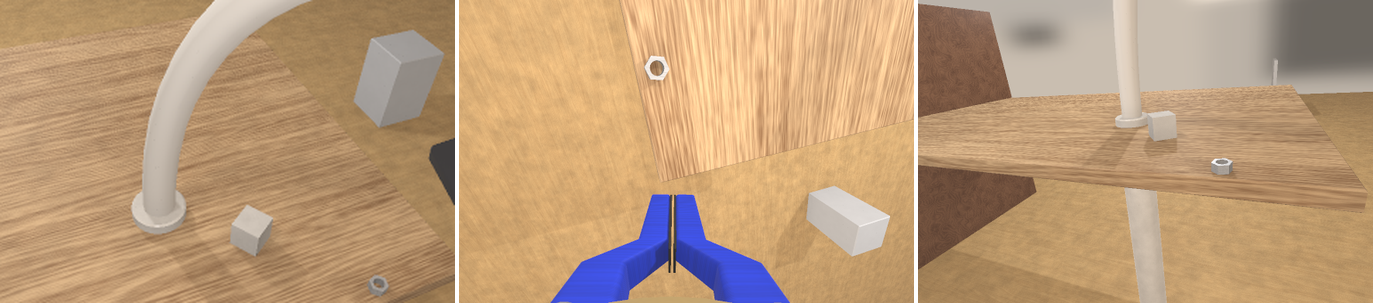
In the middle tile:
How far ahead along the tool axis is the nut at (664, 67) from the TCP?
7.7 in
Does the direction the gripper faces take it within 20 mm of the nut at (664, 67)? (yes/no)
no
